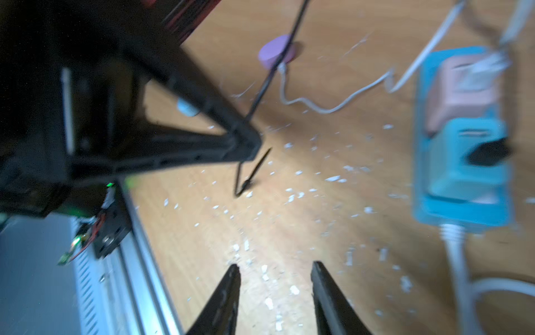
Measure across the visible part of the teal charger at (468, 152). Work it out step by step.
Physical size: about 5.4 cm
Edge pixels: (468, 118), (468, 200)
Size in the image = 200 - 118 = 82 px
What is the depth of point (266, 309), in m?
0.186
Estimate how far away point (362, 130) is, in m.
0.219
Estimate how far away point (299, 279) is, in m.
0.185
